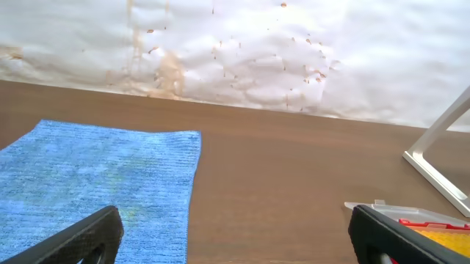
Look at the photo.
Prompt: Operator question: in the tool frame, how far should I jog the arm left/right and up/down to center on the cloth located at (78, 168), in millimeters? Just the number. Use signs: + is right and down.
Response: -239, 129

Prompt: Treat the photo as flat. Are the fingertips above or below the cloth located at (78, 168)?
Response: below

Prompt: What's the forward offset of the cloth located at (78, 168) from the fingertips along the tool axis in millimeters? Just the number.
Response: 204

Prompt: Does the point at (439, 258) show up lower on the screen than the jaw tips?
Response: yes

